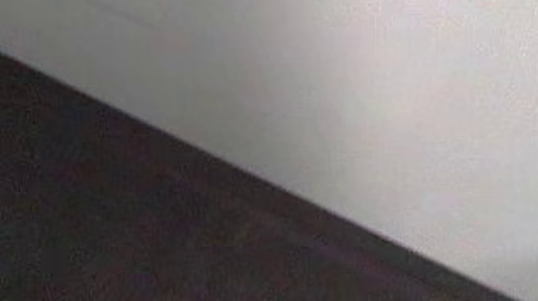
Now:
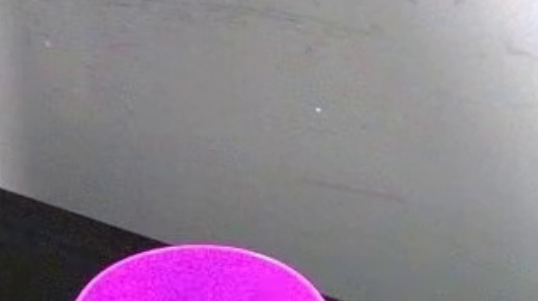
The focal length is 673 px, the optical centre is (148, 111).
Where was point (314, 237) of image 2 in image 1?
[63, 50]
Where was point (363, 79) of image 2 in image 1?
out of view
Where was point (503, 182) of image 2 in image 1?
[245, 24]
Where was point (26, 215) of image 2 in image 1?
out of view
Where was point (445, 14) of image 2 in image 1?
out of view
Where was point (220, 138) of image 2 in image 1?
out of view
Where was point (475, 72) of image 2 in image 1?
out of view
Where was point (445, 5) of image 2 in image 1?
out of view
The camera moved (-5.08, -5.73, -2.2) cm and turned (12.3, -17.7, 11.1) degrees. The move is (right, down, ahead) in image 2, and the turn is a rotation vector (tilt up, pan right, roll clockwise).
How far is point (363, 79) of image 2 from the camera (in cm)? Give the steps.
Same point in image 1: out of view, so can't triangulate
Depth by eye: about 72.9 cm
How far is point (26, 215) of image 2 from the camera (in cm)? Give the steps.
Same point in image 1: out of view, so can't triangulate
Depth by eye: about 60.6 cm
